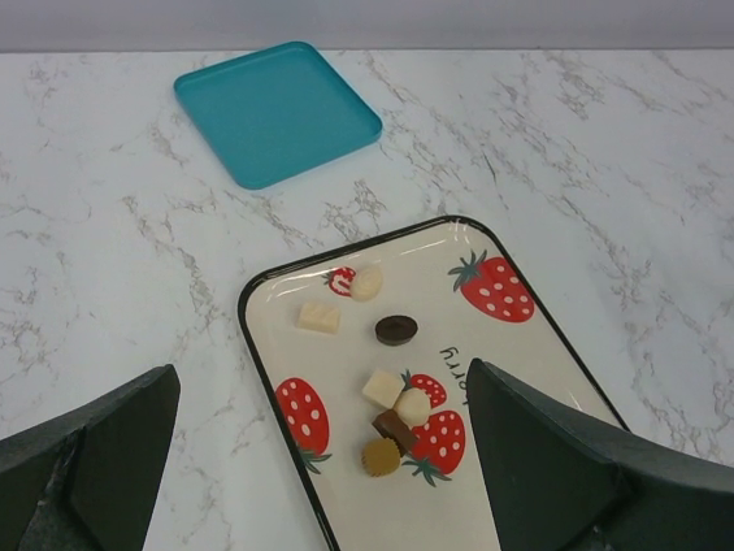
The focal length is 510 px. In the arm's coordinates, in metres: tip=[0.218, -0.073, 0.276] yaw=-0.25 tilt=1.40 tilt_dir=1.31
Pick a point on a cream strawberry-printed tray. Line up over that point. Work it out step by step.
Cream strawberry-printed tray: at (412, 538)
Spot straight below the gripper: (290, 516)
Error right in the picture ~ 0.091 m
Error up in the picture ~ -0.015 m
Picture right, in the arm's axes = (cos(yaw), sin(yaw)) = (cos(-0.25), sin(-0.25)) = (0.969, -0.247)
Picture up, in the arm's axes = (-sin(yaw), cos(yaw)) = (0.247, 0.969)
Move = error right * picture right + error up * picture up = 0.091 * (0.969, -0.247) + (-0.015) * (0.247, 0.969) = (0.084, -0.037) m
New position = tip + move = (0.218, -0.073) + (0.084, -0.037) = (0.302, -0.110) m
Distance to move = sqrt(0.084**2 + (-0.037)**2) = 0.092 m
Already lined up (within 0.02 m)? 0.092 >= 0.02, so no
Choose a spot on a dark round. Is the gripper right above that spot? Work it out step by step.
Dark round: at (394, 330)
Spot straight below the gripper: (290, 516)
Error right in the picture ~ 0.083 m
Error up in the picture ~ 0.148 m
Picture right, in the arm's axes = (cos(yaw), sin(yaw)) = (cos(-0.25), sin(-0.25)) = (0.969, -0.247)
Picture up, in the arm's axes = (-sin(yaw), cos(yaw)) = (0.247, 0.969)
Move = error right * picture right + error up * picture up = 0.083 * (0.969, -0.247) + 0.148 * (0.247, 0.969) = (0.117, 0.123) m
New position = tip + move = (0.218, -0.073) + (0.117, 0.123) = (0.335, 0.050) m
Distance to move = sqrt(0.117**2 + 0.123**2) = 0.170 m
Lined up (within 0.02 m)? 0.170 >= 0.02, so no
